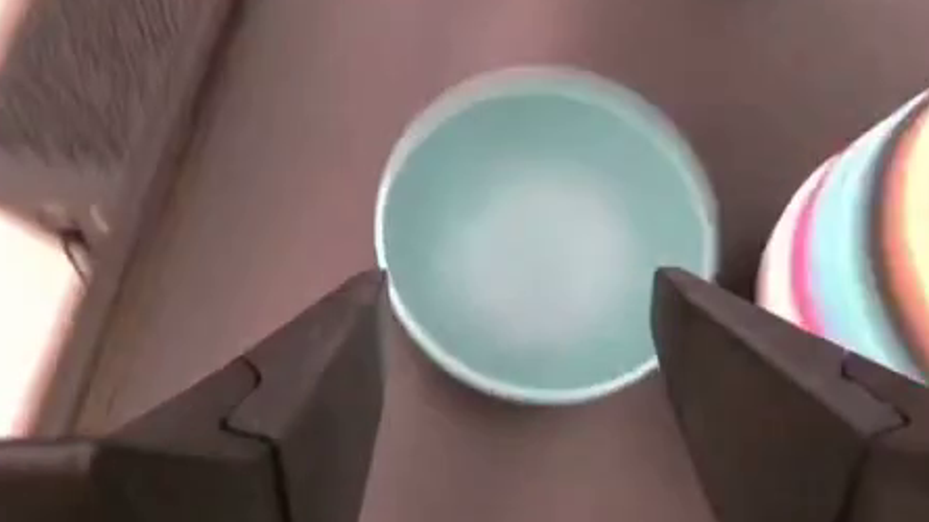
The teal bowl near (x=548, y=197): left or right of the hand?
right

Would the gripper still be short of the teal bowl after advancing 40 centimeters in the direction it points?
no

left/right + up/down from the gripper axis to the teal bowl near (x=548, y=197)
right 3.0 centimeters, down 6.2 centimeters

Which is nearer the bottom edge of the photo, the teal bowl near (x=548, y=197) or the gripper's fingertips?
the gripper's fingertips

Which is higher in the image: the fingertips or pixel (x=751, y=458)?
the fingertips

